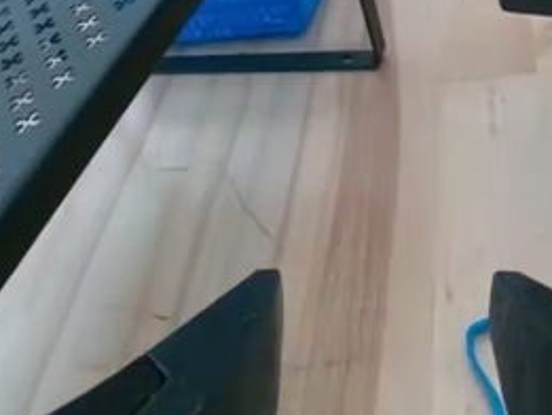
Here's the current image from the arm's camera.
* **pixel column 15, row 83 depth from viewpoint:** 179 millimeters
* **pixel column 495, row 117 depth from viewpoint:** 309 millimeters
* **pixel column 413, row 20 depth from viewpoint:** 381 millimeters
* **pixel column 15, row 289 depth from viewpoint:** 337 millimeters
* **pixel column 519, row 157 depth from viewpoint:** 289 millimeters
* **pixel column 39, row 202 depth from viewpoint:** 153 millimeters
